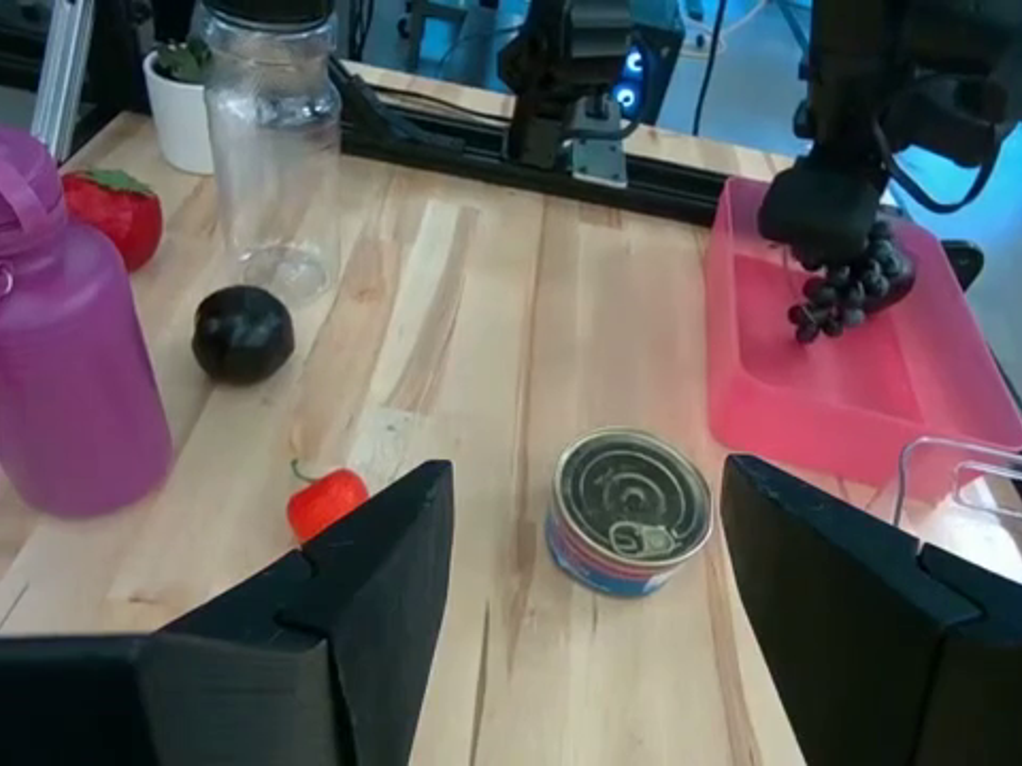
1. teleop here, will the tin can fit between the pads at 40 millimeters open? Return a boolean.
false
2. Distance of the dark fruit @ (245, 328) relative to the tin can @ (629, 524) (millimetres)? Just the number.
237
3. depth of the small red tomato @ (111, 203)
Use millimetres. Just the number.
424
